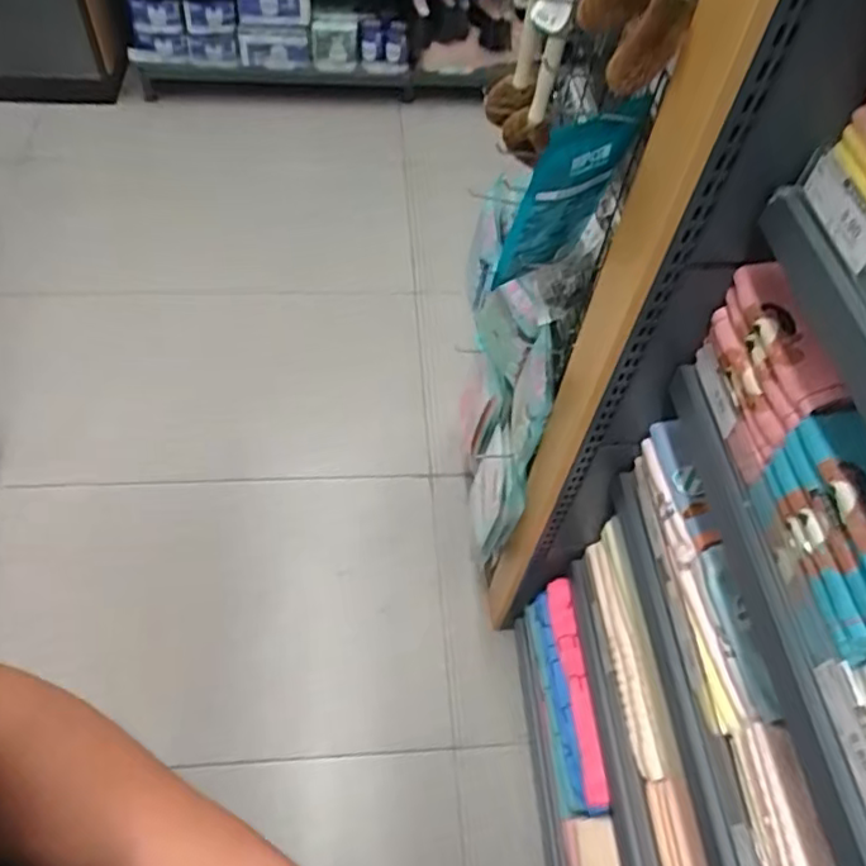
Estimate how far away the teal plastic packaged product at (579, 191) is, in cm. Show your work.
Edge pixels: (647, 94), (491, 289)
True span ≈ 26.5 cm
Span in the image = √((647 - 491)² + (289 - 94)²) = 250 px
Focal length ≈ 710 px
Distance from the camera = focal length × true span / span in the image = 710 × 26.5 / 250 = 75.3 cm
